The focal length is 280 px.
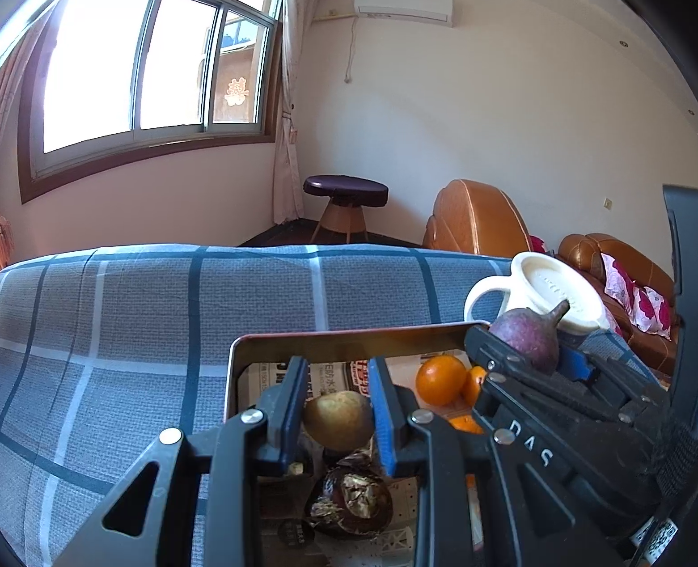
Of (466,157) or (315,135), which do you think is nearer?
(466,157)

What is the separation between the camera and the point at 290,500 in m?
0.111

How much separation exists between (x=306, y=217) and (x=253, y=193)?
2.084ft

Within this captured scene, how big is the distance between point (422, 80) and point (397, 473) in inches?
94.86

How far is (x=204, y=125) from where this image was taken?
1.274 m

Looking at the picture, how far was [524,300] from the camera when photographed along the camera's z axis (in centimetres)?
17.3

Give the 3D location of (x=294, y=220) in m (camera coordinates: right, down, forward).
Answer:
(-0.482, -0.562, 2.363)

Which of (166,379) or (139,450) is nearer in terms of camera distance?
(139,450)

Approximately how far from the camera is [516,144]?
5.612 ft

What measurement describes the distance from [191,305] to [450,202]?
1456 mm

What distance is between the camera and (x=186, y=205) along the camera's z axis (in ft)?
4.234

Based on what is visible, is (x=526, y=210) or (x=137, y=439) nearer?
(x=137, y=439)

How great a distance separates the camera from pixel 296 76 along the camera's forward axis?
1671 mm

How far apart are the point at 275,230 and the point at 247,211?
393 mm

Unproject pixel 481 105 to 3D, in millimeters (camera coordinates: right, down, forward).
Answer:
(1068, -1428, 1651)

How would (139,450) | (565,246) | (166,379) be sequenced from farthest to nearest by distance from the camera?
(565,246) → (166,379) → (139,450)

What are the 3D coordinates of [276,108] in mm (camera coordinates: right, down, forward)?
(-547, -1377, 1769)

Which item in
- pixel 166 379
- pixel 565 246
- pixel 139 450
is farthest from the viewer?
pixel 565 246

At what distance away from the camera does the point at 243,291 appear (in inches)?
8.21

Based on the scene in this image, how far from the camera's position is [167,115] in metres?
1.018

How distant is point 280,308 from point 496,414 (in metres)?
0.173

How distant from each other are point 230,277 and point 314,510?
0.592 feet

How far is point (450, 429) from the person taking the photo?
0.069 m
